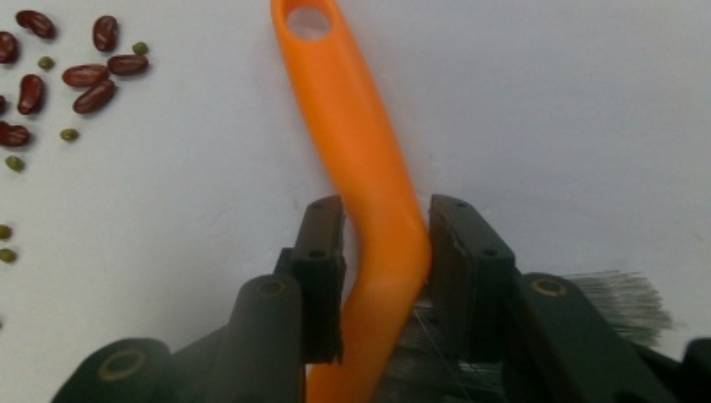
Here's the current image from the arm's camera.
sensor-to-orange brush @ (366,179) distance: 9.2 centimeters
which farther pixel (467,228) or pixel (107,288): Pixel (107,288)
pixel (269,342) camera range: 5.5 centimeters
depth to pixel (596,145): 12.3 centimeters
